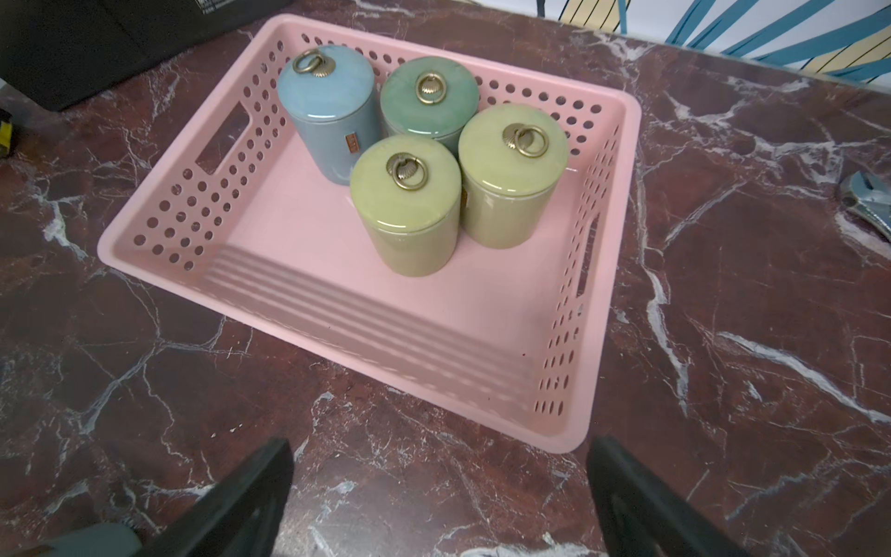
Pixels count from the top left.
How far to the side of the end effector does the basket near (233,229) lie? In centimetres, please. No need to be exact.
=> 21 centimetres left
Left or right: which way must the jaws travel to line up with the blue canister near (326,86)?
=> Left
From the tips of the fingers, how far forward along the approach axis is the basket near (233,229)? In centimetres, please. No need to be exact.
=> About 23 centimetres
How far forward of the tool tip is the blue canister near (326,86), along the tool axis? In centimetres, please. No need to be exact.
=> About 22 centimetres
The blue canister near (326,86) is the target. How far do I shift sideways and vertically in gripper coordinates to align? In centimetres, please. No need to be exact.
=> 9 centimetres left, then 10 centimetres up
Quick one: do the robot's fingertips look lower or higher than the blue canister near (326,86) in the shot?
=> Lower
